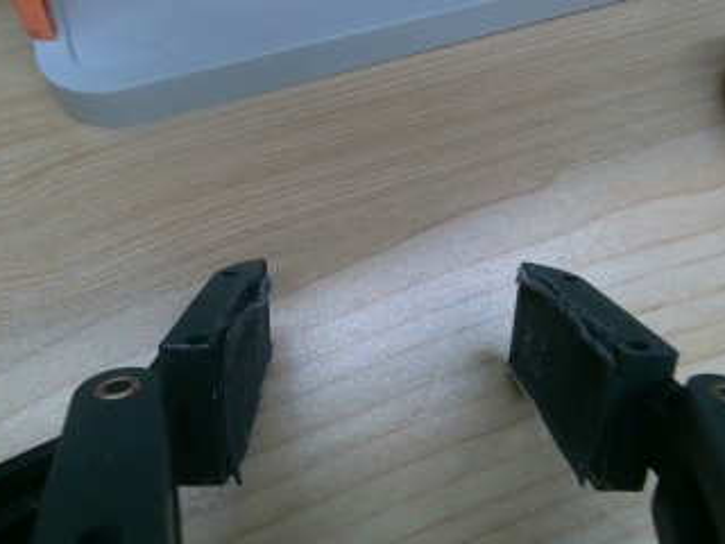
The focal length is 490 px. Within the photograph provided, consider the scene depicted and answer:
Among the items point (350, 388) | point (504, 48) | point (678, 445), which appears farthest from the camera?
point (504, 48)

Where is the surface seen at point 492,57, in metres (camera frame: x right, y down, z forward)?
(0.043, -0.072, 0.166)

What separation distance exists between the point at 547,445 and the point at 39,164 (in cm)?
14.6

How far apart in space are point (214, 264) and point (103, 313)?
27mm

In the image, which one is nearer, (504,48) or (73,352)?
(73,352)

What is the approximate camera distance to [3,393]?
3.94 inches

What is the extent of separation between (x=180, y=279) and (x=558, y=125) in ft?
0.386

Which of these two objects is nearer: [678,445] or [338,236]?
[678,445]

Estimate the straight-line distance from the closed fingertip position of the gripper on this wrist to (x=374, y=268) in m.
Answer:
0.011

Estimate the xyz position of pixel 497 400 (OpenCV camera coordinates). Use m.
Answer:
(0.029, 0.027, 0.106)

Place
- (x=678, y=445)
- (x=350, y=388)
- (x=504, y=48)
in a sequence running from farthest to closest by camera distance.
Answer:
(x=504, y=48) > (x=350, y=388) > (x=678, y=445)

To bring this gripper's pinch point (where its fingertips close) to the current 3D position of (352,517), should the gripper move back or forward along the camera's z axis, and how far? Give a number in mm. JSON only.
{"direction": "back", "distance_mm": 21}

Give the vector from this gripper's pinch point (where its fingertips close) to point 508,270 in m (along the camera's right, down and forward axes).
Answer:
(0.031, -0.008, 0.009)

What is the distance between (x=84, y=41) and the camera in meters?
0.144

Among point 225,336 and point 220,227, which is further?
point 220,227

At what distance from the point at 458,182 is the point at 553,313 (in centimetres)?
6.5

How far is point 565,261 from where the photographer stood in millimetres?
125

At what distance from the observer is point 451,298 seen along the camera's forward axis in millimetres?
118

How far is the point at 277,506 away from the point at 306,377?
26 mm

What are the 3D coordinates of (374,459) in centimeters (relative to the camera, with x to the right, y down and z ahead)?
(0.2, 3.7, 9.8)

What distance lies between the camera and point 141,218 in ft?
0.409

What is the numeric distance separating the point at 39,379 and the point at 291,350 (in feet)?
0.177

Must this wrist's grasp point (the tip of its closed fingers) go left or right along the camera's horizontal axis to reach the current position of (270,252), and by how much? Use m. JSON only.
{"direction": "left", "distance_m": 0.028}

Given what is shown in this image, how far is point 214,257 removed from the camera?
0.120 meters

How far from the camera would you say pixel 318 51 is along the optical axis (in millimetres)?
150

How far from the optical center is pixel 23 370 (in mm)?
103

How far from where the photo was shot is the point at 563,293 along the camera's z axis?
3.17 inches
